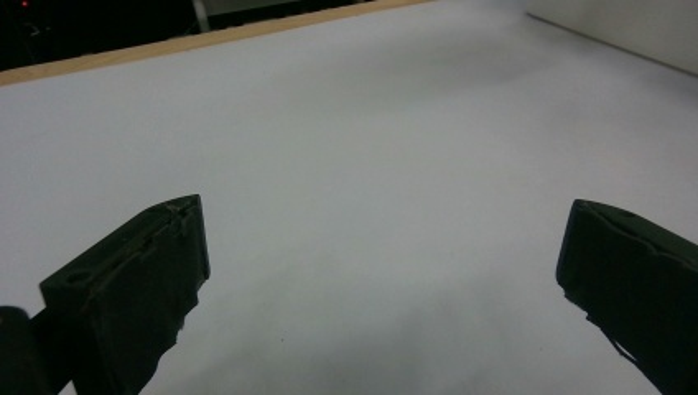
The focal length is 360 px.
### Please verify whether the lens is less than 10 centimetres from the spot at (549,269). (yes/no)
No.

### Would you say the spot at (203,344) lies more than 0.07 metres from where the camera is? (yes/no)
Yes.

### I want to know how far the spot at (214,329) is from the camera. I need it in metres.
0.154 metres.

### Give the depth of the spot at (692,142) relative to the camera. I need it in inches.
9.7 inches.

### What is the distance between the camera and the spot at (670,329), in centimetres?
6.5 centimetres.

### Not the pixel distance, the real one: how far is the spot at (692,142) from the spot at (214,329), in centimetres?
32.6 centimetres.

